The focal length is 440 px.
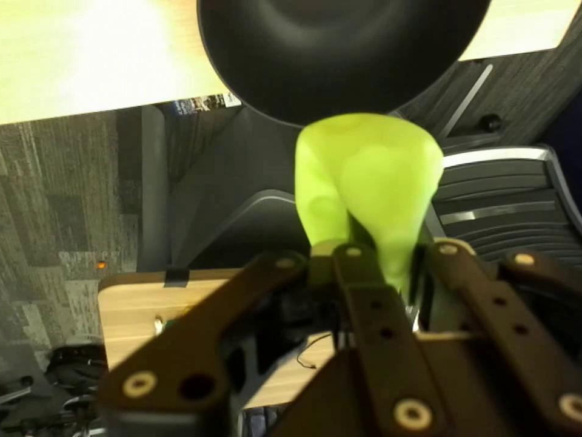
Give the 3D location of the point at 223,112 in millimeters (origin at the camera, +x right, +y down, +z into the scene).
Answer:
(-186, -293, 1245)

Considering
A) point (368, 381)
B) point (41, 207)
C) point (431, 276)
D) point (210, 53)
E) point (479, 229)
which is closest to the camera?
point (368, 381)

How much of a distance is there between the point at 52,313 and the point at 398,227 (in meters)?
2.051

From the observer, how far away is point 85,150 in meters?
1.279

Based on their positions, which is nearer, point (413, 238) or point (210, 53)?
point (413, 238)

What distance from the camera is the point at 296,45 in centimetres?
31.6

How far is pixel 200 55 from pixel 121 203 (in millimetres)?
1236

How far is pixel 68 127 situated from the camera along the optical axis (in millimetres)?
1218

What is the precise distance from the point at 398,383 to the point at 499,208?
1.086 m

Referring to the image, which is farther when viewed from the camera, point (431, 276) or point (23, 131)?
point (23, 131)

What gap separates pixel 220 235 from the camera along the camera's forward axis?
1.111 meters

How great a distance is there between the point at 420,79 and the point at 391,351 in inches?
10.26

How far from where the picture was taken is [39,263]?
5.345 feet

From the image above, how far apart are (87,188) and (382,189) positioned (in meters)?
1.408

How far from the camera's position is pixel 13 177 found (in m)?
1.323

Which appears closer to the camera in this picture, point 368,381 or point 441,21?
point 368,381

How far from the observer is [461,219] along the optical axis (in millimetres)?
1026

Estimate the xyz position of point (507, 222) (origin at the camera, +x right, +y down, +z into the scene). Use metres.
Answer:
(0.508, 0.009, 1.020)

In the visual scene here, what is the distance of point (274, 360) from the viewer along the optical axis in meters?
0.120

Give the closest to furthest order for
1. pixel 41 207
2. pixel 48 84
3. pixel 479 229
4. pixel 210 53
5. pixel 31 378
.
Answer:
pixel 210 53
pixel 48 84
pixel 479 229
pixel 41 207
pixel 31 378

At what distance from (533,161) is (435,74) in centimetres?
93.9

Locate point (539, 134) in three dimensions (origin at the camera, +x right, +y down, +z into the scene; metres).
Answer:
(0.887, -0.300, 1.550)

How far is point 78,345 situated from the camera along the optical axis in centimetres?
211.9
